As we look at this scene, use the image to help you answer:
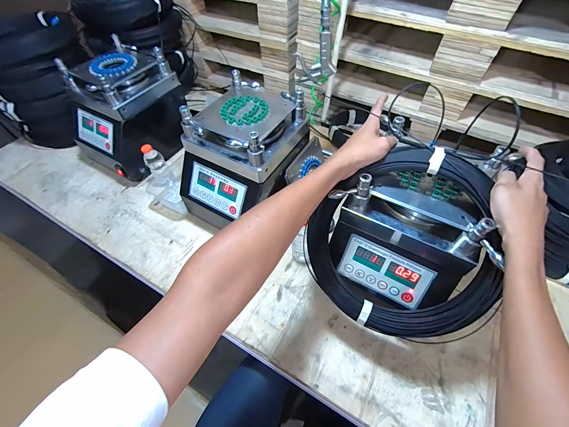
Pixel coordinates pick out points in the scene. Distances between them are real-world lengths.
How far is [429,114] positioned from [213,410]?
3.265 ft

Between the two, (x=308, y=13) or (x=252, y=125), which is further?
(x=308, y=13)

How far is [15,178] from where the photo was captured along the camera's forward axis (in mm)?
855

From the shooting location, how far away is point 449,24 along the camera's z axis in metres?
0.691

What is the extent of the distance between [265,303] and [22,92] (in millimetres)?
940

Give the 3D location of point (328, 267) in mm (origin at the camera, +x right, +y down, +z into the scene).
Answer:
(81, 100, 490)

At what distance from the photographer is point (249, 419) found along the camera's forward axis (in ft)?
1.760

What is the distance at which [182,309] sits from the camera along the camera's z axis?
232mm

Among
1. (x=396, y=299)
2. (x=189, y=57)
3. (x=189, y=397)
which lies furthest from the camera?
(x=189, y=57)

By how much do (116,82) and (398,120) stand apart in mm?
697

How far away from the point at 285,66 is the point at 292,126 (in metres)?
0.571

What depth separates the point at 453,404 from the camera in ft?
1.601

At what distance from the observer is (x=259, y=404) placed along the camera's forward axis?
557 mm

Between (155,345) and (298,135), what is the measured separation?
52.5 centimetres

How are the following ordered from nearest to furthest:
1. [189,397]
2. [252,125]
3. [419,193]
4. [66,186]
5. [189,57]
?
1. [419,193]
2. [252,125]
3. [189,397]
4. [66,186]
5. [189,57]

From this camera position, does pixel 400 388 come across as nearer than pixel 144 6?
Yes

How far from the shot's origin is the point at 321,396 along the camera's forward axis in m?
0.503

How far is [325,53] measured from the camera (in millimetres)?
606

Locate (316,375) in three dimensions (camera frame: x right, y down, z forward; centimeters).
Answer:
(6.2, 31.6, 52.3)

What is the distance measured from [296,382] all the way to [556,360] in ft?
1.338

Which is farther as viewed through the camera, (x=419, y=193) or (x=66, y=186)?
(x=66, y=186)

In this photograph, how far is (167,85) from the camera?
77.9cm

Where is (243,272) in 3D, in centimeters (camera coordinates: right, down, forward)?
(-4.1, 6.0, 27.1)
